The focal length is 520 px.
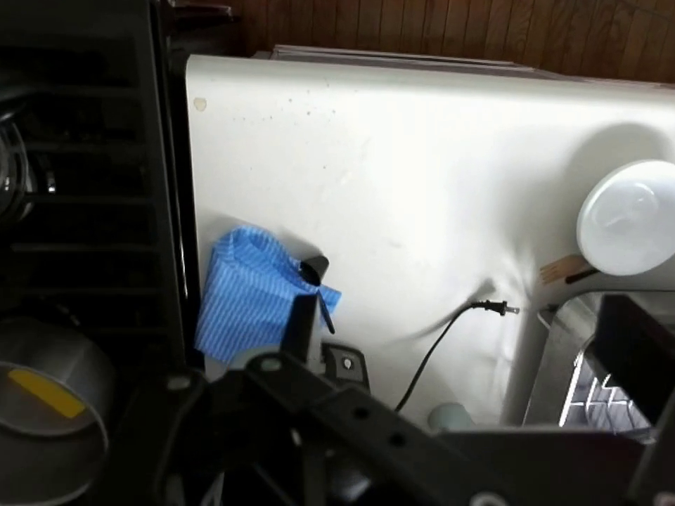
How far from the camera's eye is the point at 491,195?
1.861 ft

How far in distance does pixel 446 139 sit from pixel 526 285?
8.58 inches

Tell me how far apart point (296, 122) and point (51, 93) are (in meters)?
0.21

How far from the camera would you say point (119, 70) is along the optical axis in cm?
44.3

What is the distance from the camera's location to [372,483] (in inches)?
3.14

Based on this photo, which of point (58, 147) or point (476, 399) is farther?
point (476, 399)

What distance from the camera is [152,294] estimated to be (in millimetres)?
538

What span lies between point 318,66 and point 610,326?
0.42 m

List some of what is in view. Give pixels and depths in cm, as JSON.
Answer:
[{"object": "white countertop", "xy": [415, 176], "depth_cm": 54.6}, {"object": "small black scoop", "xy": [314, 269], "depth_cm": 55.8}, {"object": "blue striped cloth", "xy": [246, 296], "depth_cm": 55.4}]

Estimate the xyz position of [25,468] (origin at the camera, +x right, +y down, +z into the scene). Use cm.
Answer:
(-32.8, 22.7, 55.8)

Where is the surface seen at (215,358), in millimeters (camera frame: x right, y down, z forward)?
(-137, 119, 587)

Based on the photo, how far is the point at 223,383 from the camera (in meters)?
0.12

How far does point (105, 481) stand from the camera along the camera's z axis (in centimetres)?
8.6

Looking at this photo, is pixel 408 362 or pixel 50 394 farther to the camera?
pixel 408 362

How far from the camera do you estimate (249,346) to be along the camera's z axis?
1.910 feet

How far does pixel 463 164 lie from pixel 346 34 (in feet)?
3.56

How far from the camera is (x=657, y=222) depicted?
596mm
